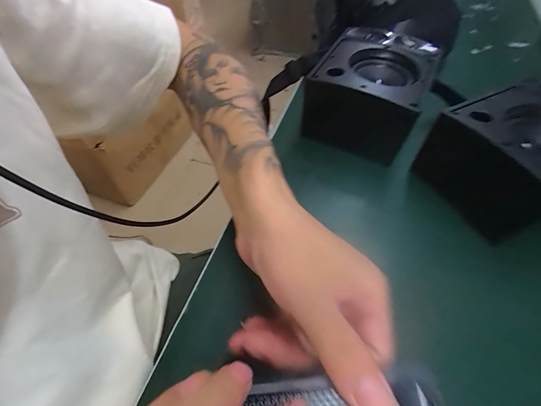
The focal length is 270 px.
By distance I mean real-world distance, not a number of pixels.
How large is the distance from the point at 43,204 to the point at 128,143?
975 mm

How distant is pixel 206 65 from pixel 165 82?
0.050 meters

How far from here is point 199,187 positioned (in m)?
1.268

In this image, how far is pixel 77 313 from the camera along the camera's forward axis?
0.309 metres

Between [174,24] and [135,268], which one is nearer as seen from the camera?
[174,24]

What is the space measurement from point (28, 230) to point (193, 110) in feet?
0.626

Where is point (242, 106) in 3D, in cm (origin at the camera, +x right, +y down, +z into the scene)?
(-2.6, -8.9, 25.3)

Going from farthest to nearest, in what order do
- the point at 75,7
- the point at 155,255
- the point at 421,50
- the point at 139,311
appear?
the point at 155,255
the point at 139,311
the point at 421,50
the point at 75,7

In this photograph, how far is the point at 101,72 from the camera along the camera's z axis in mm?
243

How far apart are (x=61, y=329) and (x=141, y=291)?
110 mm

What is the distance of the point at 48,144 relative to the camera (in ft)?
0.761

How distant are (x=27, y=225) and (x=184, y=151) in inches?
43.39

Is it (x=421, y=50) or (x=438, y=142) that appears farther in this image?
(x=421, y=50)

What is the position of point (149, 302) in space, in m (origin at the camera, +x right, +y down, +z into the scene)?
(-0.176, 0.145, 0.397)

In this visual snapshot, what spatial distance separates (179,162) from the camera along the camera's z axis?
131.4 centimetres

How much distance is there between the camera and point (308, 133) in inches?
13.42

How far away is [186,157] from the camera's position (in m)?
1.305

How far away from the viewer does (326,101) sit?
29.7 cm

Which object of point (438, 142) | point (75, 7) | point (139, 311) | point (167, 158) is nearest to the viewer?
point (75, 7)

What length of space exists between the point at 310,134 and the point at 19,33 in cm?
27.5

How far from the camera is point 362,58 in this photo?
326mm

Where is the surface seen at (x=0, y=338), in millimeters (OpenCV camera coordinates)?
(-252, 127, 256)

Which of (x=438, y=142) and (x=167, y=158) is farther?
(x=167, y=158)
